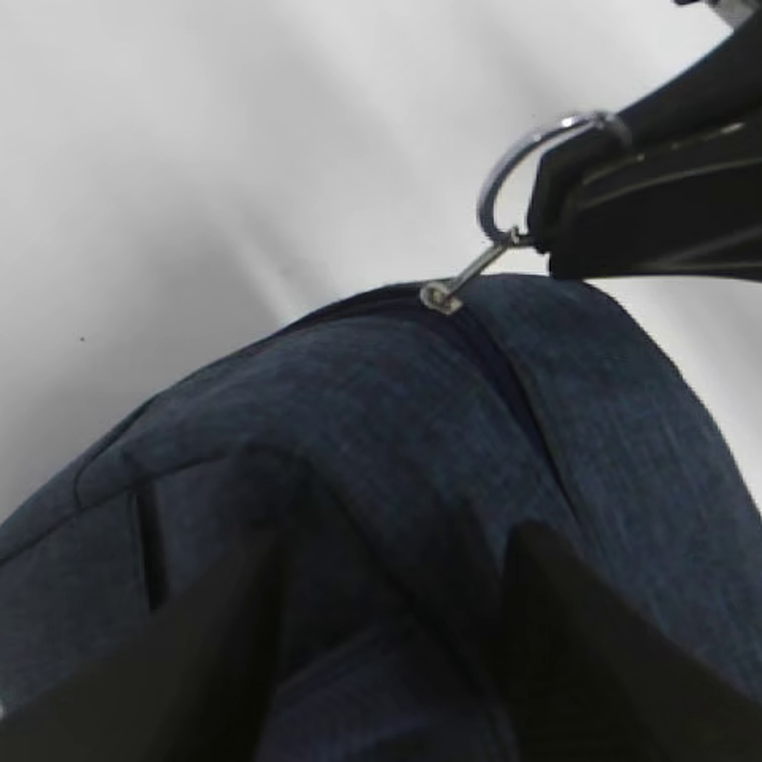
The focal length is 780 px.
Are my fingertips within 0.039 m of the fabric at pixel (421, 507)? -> Yes.
